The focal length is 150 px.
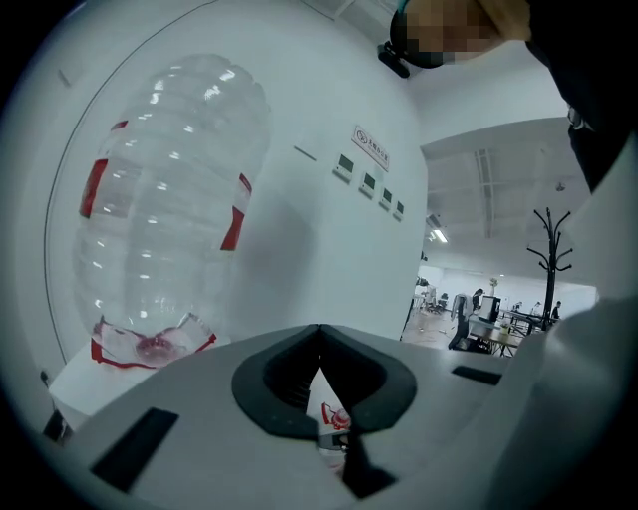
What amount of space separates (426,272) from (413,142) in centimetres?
646.1

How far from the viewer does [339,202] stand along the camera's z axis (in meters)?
0.515

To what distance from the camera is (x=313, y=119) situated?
16.94 inches

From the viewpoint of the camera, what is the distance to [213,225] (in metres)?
0.150

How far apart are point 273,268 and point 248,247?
0.291ft

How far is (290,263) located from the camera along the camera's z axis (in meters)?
0.433

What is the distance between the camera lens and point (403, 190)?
0.748 metres

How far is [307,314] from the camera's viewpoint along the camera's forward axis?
18.47 inches

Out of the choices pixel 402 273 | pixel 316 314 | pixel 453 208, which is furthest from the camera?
pixel 453 208

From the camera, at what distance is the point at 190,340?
8.14 inches

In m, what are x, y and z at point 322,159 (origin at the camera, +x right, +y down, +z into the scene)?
(0.015, -0.323, 0.466)

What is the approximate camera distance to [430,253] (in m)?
5.253

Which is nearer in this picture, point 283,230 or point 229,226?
point 229,226

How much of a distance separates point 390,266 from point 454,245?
19.906 feet

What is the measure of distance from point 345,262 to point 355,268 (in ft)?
0.193

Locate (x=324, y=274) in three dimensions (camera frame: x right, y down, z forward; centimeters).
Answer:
(2.1, 6.9, 49.7)

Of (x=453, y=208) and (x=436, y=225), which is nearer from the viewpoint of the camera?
(x=453, y=208)
